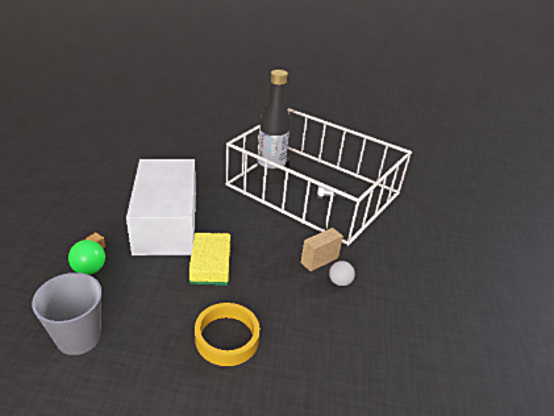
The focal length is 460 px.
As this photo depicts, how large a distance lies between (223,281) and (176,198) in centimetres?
16.5

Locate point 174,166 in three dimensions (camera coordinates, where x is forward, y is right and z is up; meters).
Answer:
(0.852, -0.195, 0.078)

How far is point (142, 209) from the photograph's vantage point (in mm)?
738

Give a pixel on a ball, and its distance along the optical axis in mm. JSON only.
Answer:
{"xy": [86, 257], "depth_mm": 688}

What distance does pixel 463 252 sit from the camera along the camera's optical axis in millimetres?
854

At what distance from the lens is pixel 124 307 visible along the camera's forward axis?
0.68m

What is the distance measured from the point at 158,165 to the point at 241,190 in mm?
182

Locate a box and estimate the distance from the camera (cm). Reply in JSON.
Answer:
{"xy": [162, 208], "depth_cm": 74.5}

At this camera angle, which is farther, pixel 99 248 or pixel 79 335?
pixel 99 248

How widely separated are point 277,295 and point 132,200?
0.948 ft

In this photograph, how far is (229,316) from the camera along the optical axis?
2.233ft

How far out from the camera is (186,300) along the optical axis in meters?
0.70

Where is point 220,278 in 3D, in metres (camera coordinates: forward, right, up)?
(0.723, -0.091, -0.113)

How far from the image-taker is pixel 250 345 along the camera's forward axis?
0.62m

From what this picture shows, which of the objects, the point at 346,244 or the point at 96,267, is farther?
the point at 346,244

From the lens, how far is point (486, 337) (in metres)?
0.70

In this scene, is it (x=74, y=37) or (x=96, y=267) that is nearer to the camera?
(x=96, y=267)

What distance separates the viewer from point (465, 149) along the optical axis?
3.832 ft

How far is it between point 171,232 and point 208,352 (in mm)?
224
